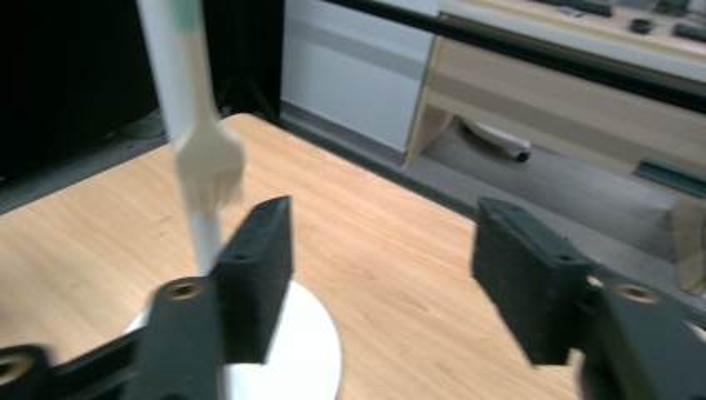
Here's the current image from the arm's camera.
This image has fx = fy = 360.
> What depth does the camera see the brush at (x=205, y=164) at?
1. 7.4 in
2. 12.0 in
3. 2.8 in
4. 4.5 in
1
> which is deeper the point at (x=64, y=205) or the point at (x=19, y=132)
1. the point at (x=64, y=205)
2. the point at (x=19, y=132)
2
> Which has the larger distance to the camera, the point at (x=132, y=189) or the point at (x=238, y=59)?
1. the point at (x=238, y=59)
2. the point at (x=132, y=189)
1
> I want to know how far the point at (x=47, y=152) is from the camera.
1. 52.2 in
2. 106.9 in
1
> Give the 3D distance separating the brush at (x=205, y=164) and the point at (x=19, y=132).
1. 58.9 in
2. 105.8 in
1
> Check which of the point at (x=442, y=254) and the point at (x=29, y=37) is farther from the camera.
1. the point at (x=29, y=37)
2. the point at (x=442, y=254)
1
> What distance separates the point at (x=47, y=152) from the point at (x=442, y=254)?
1. 94.5 in
2. 148.8 in
3. 60.0 in
3
> Please estimate how far the point at (x=132, y=189) lies from the point at (x=29, y=37).
1. 42.1 in
2. 88.2 in
3. 9.6 in
4. 20.1 in
1
